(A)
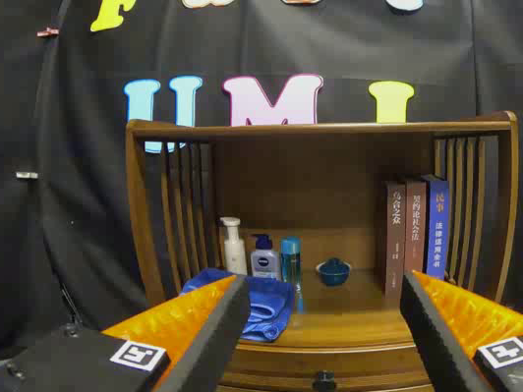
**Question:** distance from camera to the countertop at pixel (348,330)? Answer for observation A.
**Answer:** 48.9 cm

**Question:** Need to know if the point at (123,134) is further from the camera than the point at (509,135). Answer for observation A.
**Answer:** yep

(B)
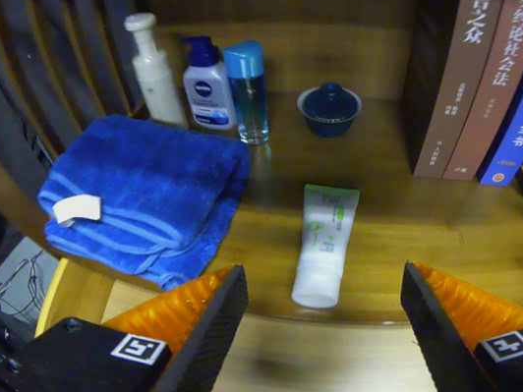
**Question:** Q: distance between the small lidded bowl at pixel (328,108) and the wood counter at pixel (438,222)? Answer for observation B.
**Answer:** 18.9 cm

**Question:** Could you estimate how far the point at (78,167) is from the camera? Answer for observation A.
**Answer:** 116.4 cm

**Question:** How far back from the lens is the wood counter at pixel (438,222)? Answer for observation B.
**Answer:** 28.3 cm

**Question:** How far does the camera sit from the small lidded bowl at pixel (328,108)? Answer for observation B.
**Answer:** 34.8 cm

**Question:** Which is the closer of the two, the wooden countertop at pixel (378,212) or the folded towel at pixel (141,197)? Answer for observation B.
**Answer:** the folded towel

